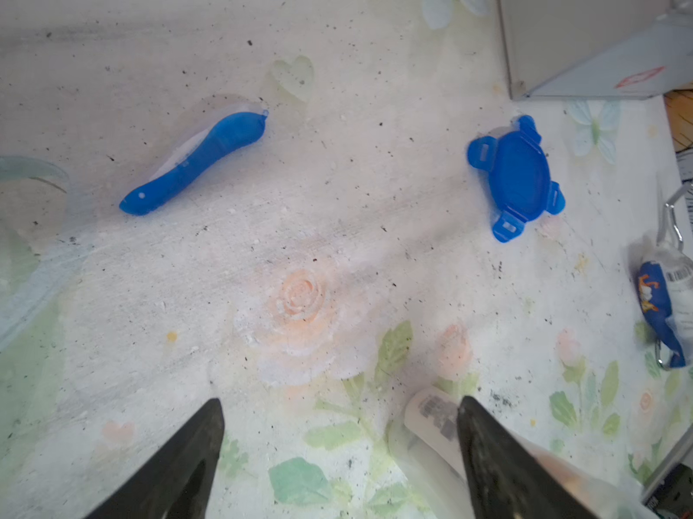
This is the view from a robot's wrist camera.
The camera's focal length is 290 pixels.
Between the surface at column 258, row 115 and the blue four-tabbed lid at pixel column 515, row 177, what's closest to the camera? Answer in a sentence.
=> When the surface at column 258, row 115 and the blue four-tabbed lid at pixel column 515, row 177 are compared by distance to the camera, the closer is the surface at column 258, row 115.
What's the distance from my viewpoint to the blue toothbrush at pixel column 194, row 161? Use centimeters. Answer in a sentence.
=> As far as I can tell, the blue toothbrush at pixel column 194, row 161 is 18.4 cm from the camera.
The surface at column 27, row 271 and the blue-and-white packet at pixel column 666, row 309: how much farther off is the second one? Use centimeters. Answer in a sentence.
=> The range offset of the blue-and-white packet at pixel column 666, row 309 beyond the surface at column 27, row 271 is 19.6 cm.
